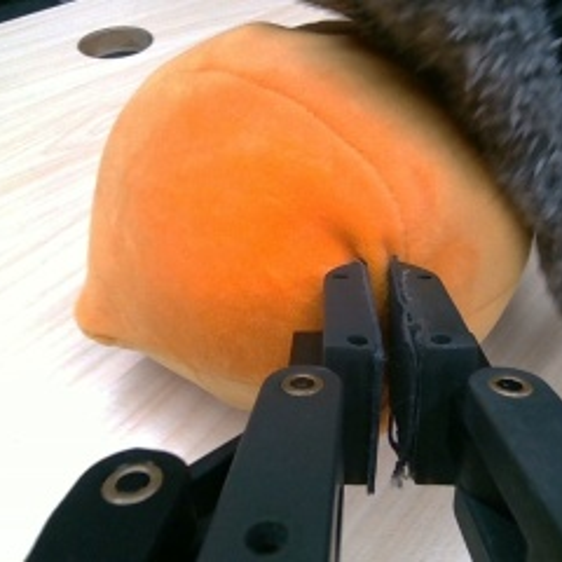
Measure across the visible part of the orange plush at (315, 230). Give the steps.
Real span ~ 10.1 cm
Opposite edges: (114, 133), (495, 318)
Apparent span = sqrt((495 - 114)**2 + (318 - 133)**2) = 424 px
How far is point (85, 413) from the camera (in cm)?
17.0
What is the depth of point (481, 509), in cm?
7.1
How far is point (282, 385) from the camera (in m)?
0.07
